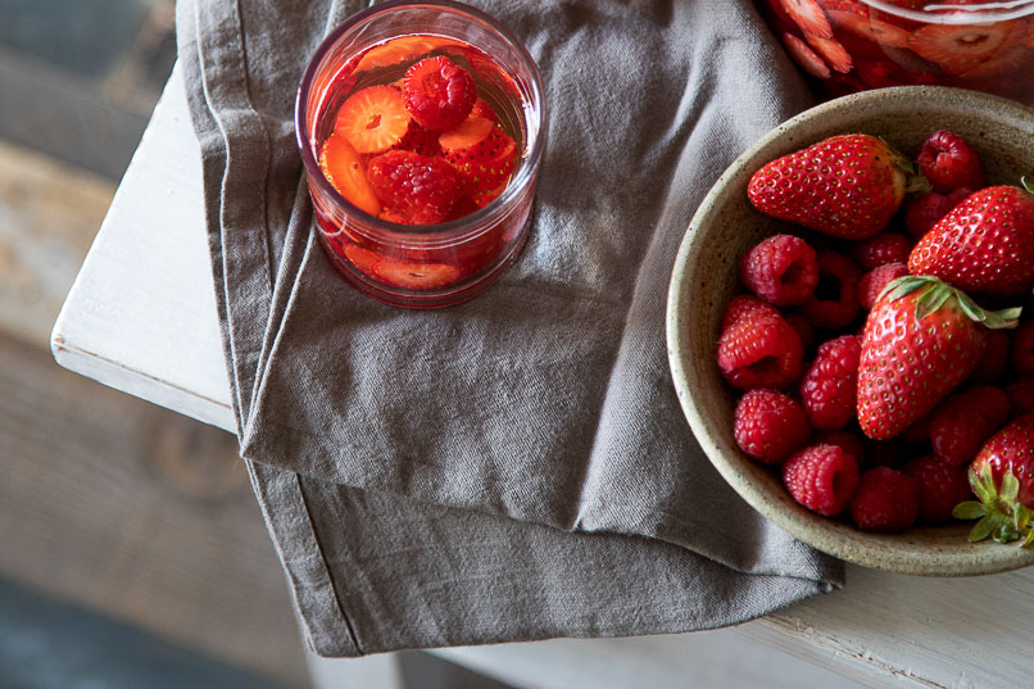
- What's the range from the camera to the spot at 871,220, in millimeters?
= 635
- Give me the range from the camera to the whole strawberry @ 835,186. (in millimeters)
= 625
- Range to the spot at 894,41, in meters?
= 0.646
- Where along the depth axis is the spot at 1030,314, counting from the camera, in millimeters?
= 630
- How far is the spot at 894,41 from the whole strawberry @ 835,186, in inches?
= 2.1
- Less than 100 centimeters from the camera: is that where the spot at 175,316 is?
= Yes
